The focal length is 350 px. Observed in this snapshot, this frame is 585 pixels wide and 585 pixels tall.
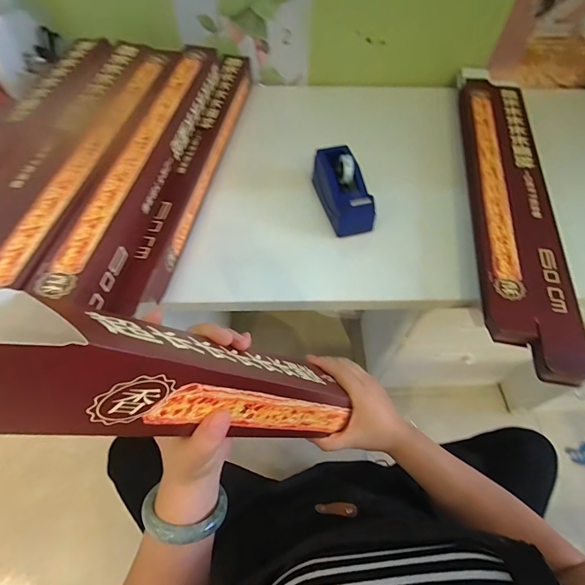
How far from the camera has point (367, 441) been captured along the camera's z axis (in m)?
0.413

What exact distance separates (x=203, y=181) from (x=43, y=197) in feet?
0.770

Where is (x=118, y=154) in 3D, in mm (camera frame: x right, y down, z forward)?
(-237, -184, 496)

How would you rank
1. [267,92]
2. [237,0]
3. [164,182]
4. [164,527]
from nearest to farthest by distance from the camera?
[164,527]
[164,182]
[237,0]
[267,92]

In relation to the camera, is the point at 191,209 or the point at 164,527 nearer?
the point at 164,527

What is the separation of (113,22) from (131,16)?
0.038m

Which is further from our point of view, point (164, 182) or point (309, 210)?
point (309, 210)

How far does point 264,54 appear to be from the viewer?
2.643 ft

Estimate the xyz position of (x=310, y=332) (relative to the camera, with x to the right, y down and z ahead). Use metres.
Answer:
(0.070, 0.161, 1.340)

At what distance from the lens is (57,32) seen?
2.438 ft

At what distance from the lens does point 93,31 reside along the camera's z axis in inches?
29.44

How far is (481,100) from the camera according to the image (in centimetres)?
74.1

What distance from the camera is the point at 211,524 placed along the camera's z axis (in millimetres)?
283

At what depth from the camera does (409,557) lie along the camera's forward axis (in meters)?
0.254

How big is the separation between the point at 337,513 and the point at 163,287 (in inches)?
16.01

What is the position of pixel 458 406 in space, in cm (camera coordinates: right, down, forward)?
(61.4, 42.8, 125.5)

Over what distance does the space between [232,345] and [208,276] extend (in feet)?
0.900

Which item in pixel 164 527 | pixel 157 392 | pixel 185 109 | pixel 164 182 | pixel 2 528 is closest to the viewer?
pixel 157 392

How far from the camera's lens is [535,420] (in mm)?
1210

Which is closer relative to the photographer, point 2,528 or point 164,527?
point 164,527

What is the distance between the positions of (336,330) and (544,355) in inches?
36.04

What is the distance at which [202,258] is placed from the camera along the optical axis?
1.764 feet

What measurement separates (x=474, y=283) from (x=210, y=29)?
73.4cm
